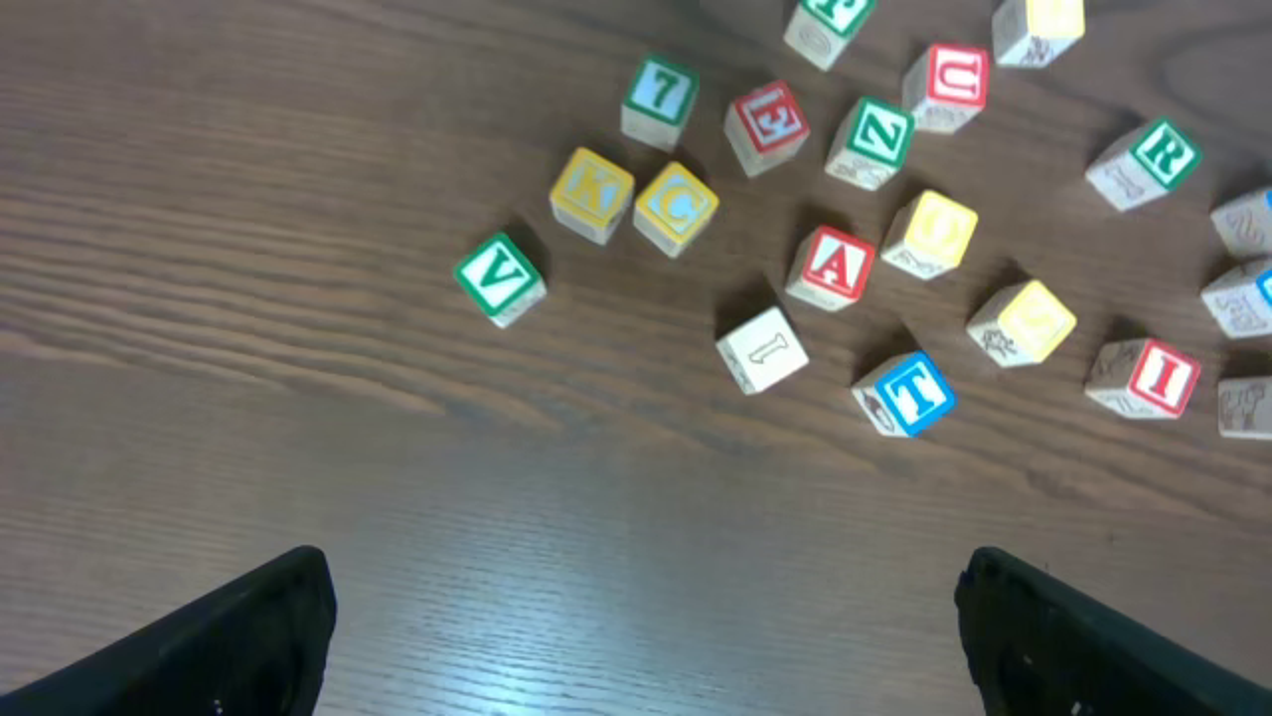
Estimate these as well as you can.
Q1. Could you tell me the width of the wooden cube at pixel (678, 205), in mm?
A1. 32

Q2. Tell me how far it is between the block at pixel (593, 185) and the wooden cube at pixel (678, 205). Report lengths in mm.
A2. 41

